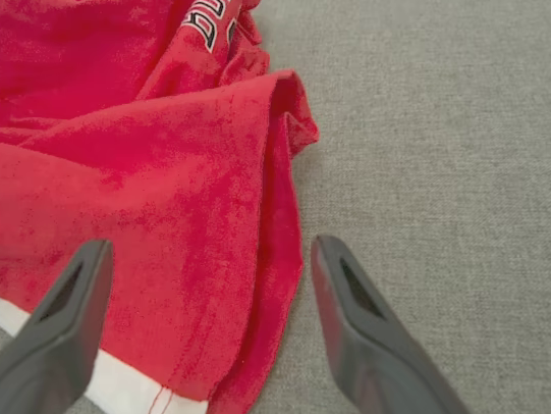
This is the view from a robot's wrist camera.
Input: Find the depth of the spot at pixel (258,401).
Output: It's 5.8 inches away.
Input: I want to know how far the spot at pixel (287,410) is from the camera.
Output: 5.7 inches, roughly.
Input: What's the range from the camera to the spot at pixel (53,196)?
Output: About 6.6 inches from the camera.
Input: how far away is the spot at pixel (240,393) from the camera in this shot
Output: Around 5.8 inches.
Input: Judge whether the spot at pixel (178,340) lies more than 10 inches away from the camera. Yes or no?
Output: no
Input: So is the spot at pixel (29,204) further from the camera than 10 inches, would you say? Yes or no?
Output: no
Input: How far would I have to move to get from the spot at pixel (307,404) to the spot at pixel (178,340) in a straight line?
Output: Best guess: 1.7 inches.
